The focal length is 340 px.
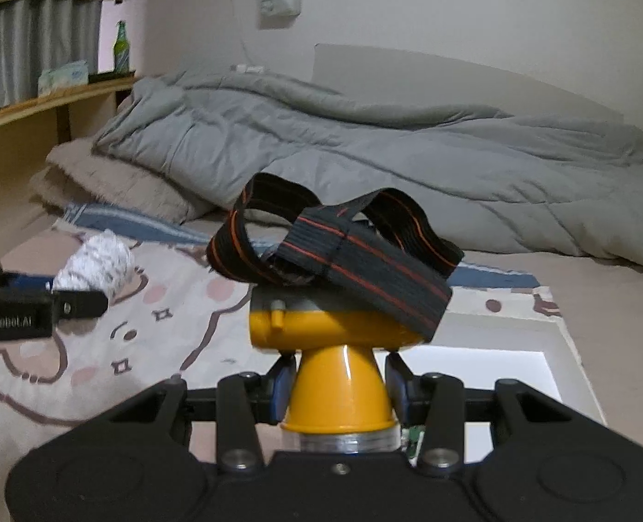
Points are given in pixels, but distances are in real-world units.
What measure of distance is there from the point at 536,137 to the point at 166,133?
0.93 meters

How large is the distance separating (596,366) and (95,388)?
65.3cm

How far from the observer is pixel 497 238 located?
0.62 metres

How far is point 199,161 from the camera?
65.4 centimetres

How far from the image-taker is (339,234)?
113 millimetres

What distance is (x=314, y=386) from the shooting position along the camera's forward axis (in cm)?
11.3

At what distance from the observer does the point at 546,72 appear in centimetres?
87.1

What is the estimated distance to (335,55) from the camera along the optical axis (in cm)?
100.2

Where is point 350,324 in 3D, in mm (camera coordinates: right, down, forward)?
(10, 22, 119)

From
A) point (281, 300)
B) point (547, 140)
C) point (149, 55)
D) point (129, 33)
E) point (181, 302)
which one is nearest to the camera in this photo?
point (281, 300)

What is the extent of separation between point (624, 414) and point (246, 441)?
0.48 meters

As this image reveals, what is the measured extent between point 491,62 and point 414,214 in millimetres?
1134

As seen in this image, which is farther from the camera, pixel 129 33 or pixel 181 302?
pixel 129 33

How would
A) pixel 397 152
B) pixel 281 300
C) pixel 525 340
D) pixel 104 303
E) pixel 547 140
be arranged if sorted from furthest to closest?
pixel 547 140
pixel 397 152
pixel 525 340
pixel 104 303
pixel 281 300

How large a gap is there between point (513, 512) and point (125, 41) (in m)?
1.50

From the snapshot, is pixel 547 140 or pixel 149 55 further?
pixel 149 55

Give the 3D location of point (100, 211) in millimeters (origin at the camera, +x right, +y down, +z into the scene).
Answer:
(-465, -108, 615)

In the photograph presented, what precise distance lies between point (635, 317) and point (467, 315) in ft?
1.38

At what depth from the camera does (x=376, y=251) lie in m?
0.11

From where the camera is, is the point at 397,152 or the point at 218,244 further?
the point at 397,152

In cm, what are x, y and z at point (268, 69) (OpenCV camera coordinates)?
(-19.1, -66.6, 106.2)

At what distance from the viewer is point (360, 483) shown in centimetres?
4.9

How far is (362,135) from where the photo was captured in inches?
29.64
